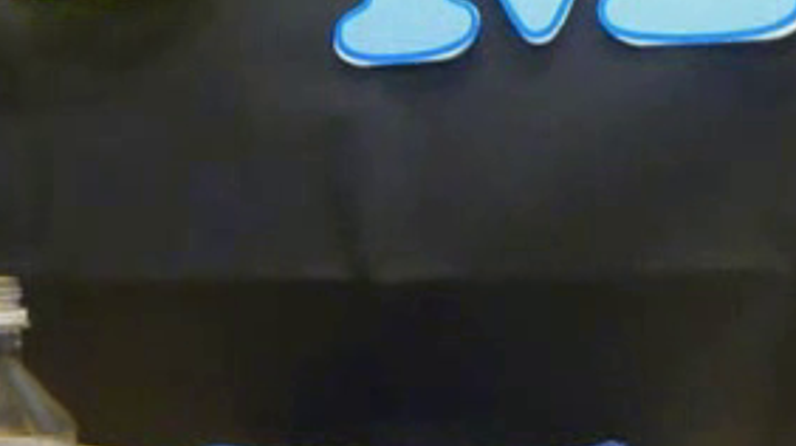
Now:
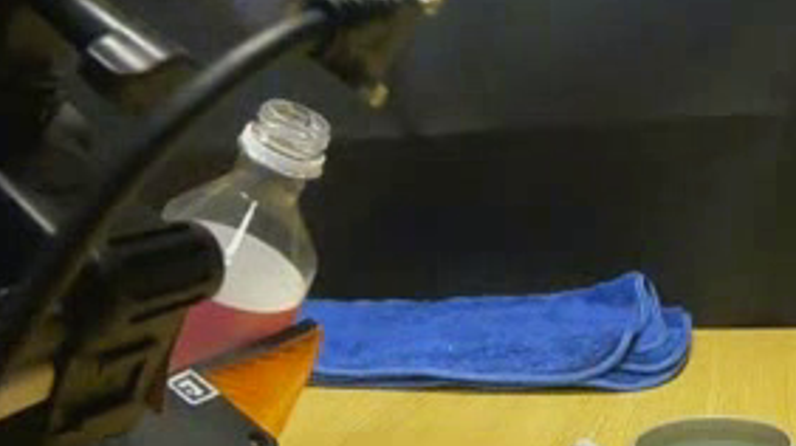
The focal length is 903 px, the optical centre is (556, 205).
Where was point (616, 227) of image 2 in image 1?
[597, 393]
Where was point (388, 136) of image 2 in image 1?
[334, 278]
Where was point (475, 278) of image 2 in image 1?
[431, 436]
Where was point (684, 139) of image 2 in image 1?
[673, 290]
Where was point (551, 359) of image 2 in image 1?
out of view
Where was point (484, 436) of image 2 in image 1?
out of view
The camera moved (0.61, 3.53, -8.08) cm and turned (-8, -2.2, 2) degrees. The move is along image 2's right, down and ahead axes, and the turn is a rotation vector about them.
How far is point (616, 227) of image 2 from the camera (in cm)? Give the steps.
Same point in image 1: (597, 393)
Lens distortion: too large to triangulate
Depth by eye ~ 71.3 cm
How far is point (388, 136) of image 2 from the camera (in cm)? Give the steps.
Same point in image 1: (334, 278)
Lens distortion: too large to triangulate
Depth by eye ~ 73.3 cm
